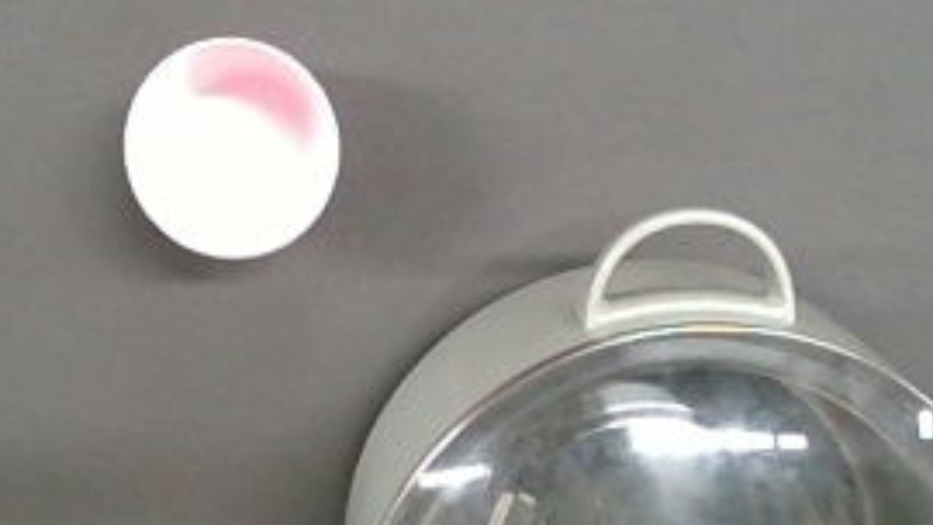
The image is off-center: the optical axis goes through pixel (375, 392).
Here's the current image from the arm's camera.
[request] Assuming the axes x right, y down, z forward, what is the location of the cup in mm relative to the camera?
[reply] -55, -92, 508
